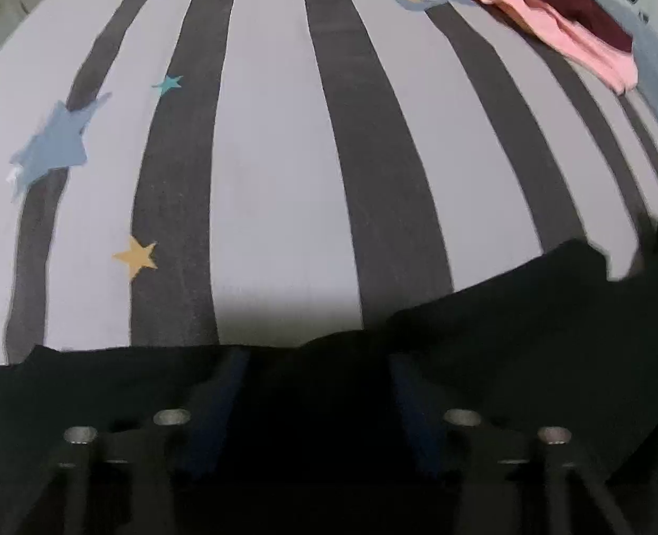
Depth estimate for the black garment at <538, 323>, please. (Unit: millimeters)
128 millimeters
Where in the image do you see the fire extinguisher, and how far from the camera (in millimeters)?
I can't answer that: there isn't a fire extinguisher in the photo.
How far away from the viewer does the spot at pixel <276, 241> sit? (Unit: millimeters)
146 millimeters
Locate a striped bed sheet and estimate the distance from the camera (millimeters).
<273, 160>, 159 millimeters
